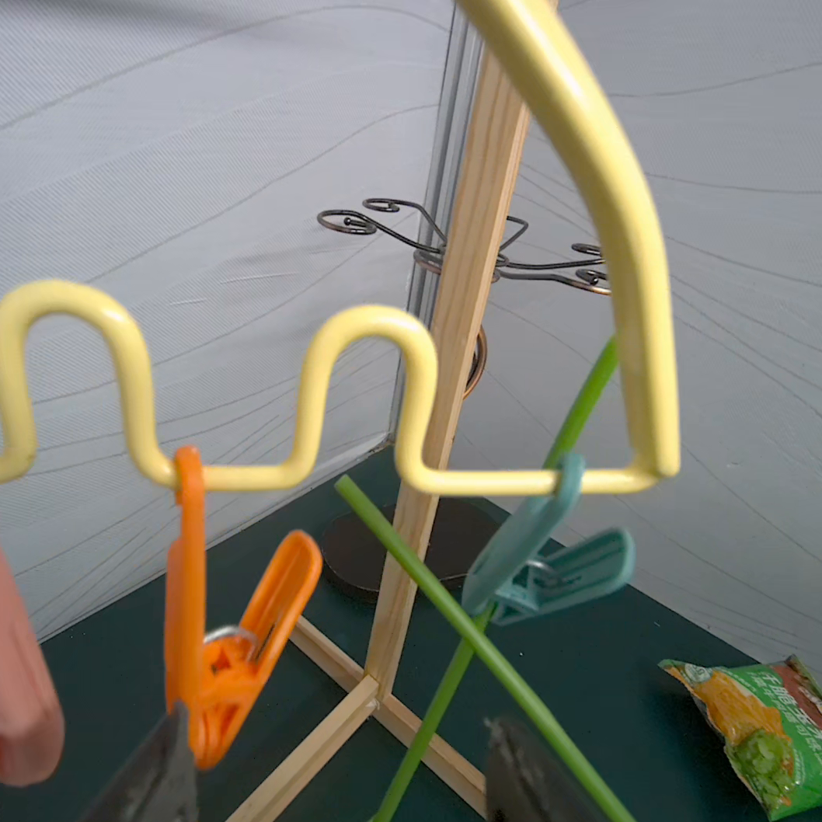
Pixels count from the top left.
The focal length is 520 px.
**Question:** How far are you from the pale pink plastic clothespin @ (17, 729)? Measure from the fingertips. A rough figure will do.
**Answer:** 0.07 metres

